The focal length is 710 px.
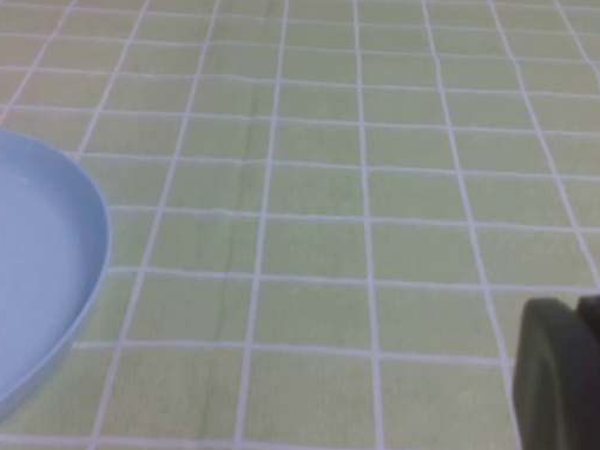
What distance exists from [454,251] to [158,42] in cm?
25.0

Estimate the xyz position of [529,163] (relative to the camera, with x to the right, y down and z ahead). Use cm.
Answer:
(12.2, -3.3, 38.1)

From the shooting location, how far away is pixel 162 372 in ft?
0.890

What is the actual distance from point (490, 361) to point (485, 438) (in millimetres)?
35

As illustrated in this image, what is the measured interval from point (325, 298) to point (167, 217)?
0.088m

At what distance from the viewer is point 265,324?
29.0 cm

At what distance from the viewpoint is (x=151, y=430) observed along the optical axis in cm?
25.3

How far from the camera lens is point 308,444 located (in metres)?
0.251

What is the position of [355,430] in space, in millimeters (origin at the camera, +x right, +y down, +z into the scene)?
(20, 73, 256)

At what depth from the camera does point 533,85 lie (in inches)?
17.38

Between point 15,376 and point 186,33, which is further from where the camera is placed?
point 186,33

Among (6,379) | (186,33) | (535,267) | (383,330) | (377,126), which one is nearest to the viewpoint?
(6,379)

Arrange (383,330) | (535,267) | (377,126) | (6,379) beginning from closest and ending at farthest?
(6,379), (383,330), (535,267), (377,126)

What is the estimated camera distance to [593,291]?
0.312 m

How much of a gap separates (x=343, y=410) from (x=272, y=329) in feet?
0.151

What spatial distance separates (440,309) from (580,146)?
0.155 meters

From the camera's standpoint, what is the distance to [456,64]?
1.509 feet

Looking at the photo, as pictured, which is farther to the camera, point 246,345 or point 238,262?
point 238,262

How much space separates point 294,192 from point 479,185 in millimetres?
95

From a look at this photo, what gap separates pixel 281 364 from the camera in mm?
276

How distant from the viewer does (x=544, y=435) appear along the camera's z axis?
0.347ft

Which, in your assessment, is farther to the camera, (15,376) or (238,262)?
(238,262)

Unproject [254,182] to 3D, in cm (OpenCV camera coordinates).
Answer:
(-2.3, -2.2, 36.0)
